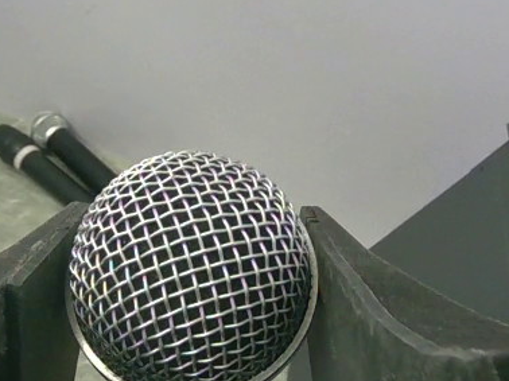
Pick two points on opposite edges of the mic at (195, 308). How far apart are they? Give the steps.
Physical size ~ 4.6 cm
Endpoints: (71, 261), (297, 348)
Size in pixels = sqrt((297 - 71)**2 + (348 - 261)**2) = 242 px
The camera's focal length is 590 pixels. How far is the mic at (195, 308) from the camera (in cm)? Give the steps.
Distance = focal length * physical size / size in pixels = 590 * 4.6 / 242 = 11.2 cm
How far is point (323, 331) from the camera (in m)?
0.111
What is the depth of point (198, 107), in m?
0.662
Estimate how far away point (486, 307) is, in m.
0.347
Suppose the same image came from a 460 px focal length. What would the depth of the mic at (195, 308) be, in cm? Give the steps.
Distance = focal length * physical size / size in pixels = 460 * 4.6 / 242 = 8.7 cm
